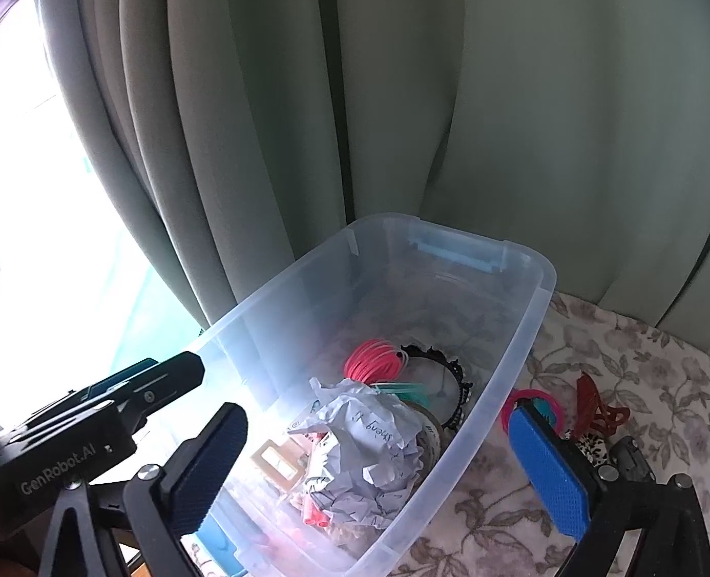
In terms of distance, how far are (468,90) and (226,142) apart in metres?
0.277

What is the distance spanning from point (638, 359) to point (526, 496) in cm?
25.8

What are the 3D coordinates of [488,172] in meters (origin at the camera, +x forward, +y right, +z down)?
(0.369, 0.172, -0.155)

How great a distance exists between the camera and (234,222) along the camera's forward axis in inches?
12.04

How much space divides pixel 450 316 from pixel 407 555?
291 millimetres

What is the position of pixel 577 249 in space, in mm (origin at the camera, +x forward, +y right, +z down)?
(352, 301, -60)

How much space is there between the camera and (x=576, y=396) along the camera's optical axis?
28.3cm

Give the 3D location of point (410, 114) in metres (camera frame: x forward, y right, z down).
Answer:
(0.360, 0.067, -0.227)

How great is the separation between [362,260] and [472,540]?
0.327 meters

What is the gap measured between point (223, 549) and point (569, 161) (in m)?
0.570

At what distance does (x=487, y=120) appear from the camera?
31.9cm

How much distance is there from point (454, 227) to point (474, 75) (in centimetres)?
23.9

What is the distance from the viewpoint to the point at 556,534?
0.175 metres

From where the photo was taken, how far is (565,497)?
61 millimetres

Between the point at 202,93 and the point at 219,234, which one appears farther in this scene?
the point at 219,234

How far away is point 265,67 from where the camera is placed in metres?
0.280

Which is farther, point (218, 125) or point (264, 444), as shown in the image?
point (264, 444)

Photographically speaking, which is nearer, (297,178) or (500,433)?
(500,433)

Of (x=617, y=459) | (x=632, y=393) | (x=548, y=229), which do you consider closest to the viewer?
(x=617, y=459)

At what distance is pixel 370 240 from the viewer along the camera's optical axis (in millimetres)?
367

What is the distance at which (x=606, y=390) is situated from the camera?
0.275 m

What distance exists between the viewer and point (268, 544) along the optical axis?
220mm

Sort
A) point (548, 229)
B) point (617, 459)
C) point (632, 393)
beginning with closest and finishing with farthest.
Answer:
point (617, 459) → point (632, 393) → point (548, 229)
